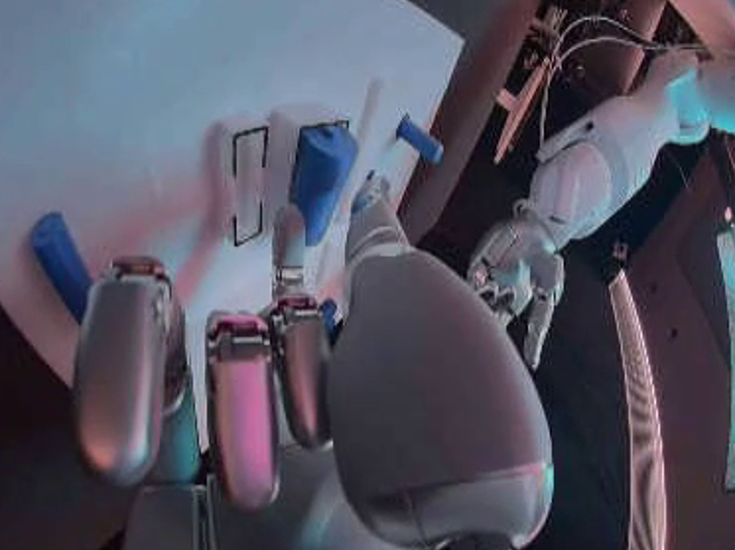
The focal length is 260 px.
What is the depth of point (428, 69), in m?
0.21
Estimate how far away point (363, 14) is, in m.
0.12
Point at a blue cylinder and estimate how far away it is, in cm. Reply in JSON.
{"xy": [418, 138], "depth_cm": 21.3}
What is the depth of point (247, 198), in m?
0.13
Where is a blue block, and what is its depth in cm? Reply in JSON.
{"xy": [324, 152], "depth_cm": 12.3}
